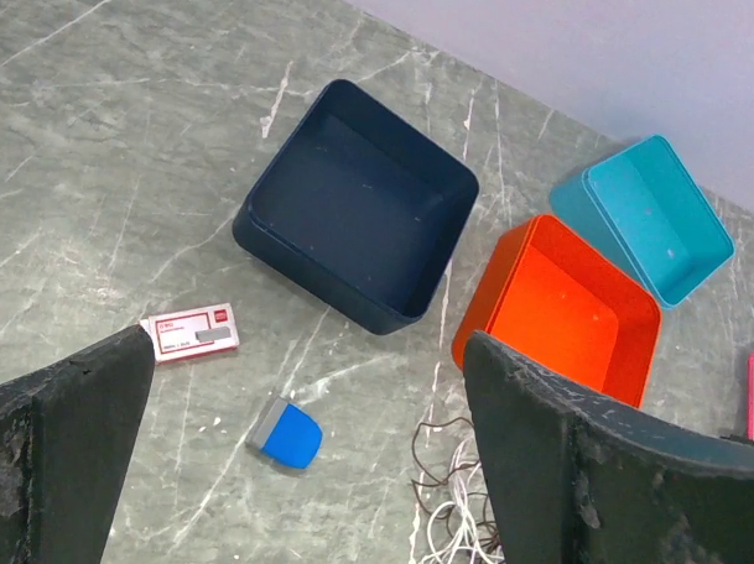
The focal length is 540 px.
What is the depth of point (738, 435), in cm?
62.8
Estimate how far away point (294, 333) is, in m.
0.478
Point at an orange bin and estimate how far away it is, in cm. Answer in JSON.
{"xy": [560, 304], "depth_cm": 60.2}
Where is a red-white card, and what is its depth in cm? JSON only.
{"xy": [196, 332], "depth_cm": 43.0}
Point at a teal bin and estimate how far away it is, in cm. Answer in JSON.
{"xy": [629, 202], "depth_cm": 70.4}
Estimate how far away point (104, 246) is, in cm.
44.0
